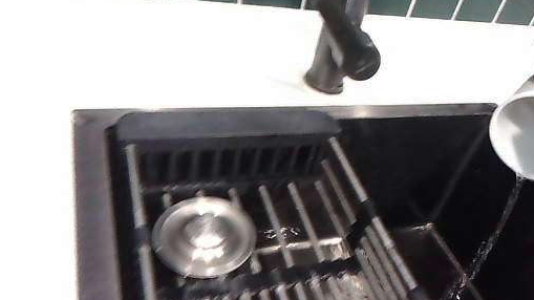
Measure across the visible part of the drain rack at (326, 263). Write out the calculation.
Physical size ≈ 20.1 cm
Edges: (139, 271), (404, 262)
Size in pixels = √((404 − 139)² + (271 − 262)²) = 265 px
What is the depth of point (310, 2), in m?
0.57
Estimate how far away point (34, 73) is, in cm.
44.0
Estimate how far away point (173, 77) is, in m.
0.49
